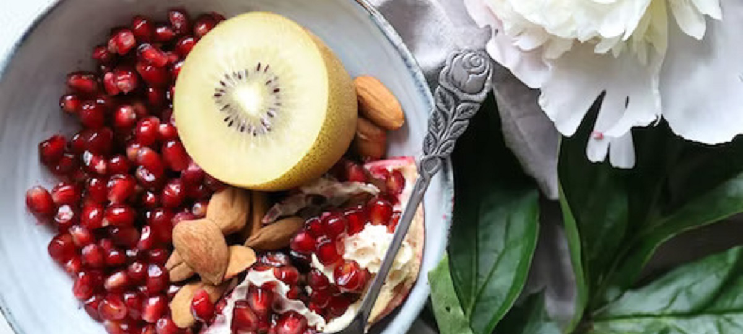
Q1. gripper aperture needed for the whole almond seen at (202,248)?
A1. 1.4 centimetres.

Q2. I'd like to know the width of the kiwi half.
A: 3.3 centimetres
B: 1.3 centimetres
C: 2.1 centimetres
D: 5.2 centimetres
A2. D

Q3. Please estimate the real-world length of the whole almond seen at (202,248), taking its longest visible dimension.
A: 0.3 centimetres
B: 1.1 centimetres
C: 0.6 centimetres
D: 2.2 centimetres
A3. D

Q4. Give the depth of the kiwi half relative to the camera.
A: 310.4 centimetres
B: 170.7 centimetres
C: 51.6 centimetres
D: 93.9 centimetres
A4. C

